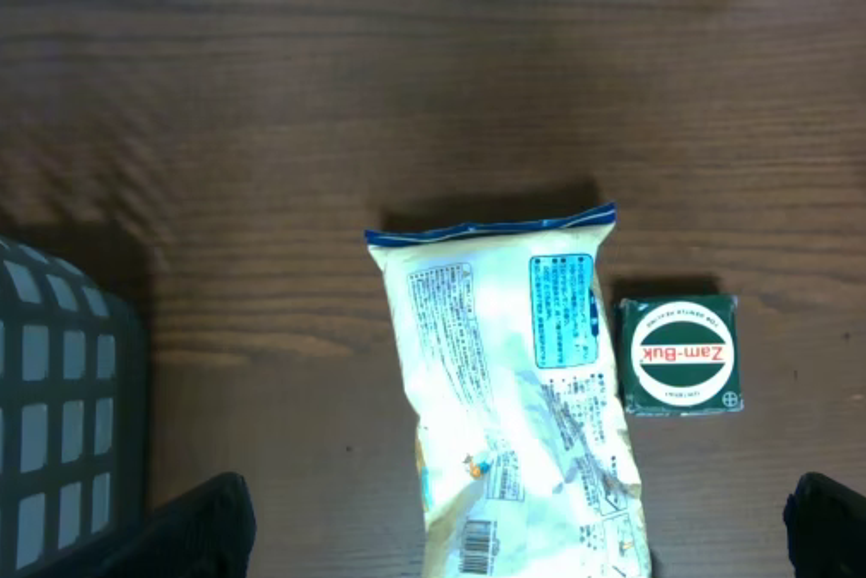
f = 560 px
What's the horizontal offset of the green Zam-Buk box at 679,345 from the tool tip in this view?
88 mm right
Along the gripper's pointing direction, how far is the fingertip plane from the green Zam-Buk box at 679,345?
approximately 189 mm
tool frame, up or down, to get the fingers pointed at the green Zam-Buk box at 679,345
down
